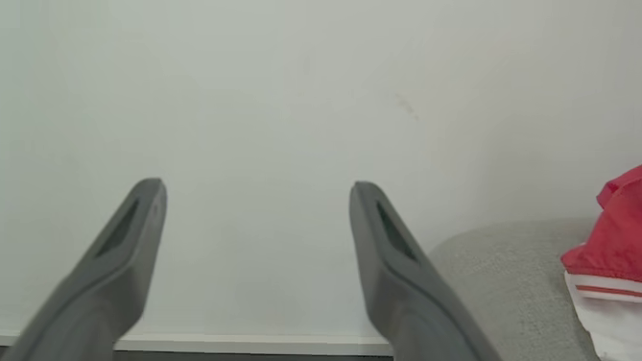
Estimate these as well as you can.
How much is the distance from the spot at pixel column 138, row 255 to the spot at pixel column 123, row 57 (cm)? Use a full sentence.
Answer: The spot at pixel column 123, row 57 lies at a distance from the spot at pixel column 138, row 255 of about 54.0cm.
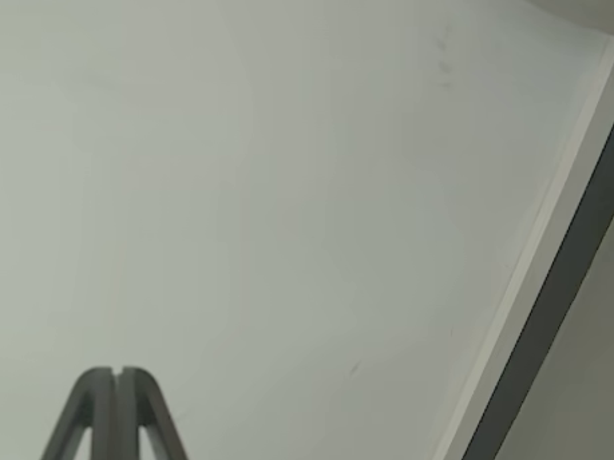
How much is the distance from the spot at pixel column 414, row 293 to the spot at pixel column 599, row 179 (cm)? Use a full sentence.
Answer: The spot at pixel column 599, row 179 lies at a distance from the spot at pixel column 414, row 293 of about 18.0cm.
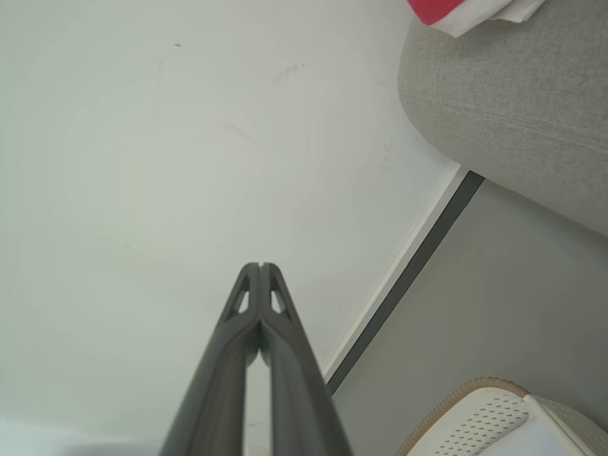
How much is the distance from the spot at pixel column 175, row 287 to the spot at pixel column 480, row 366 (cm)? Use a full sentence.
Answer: The spot at pixel column 480, row 366 lies at a distance from the spot at pixel column 175, row 287 of about 58.4cm.
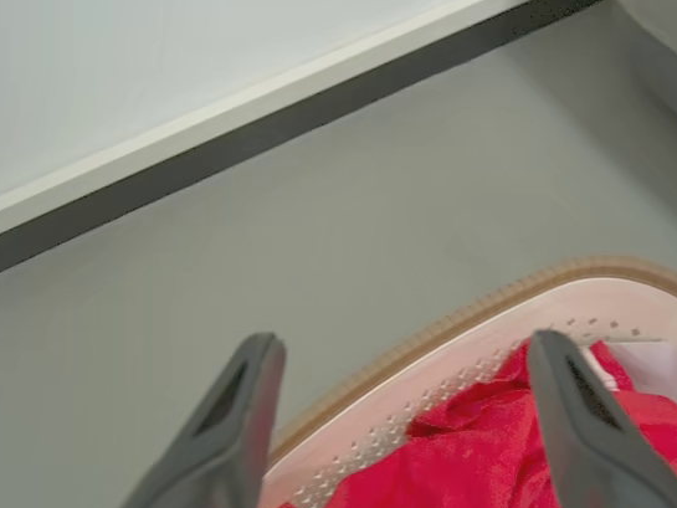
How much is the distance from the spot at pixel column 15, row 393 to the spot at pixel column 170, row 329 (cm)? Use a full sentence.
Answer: The spot at pixel column 170, row 329 lies at a distance from the spot at pixel column 15, row 393 of about 12.8cm.
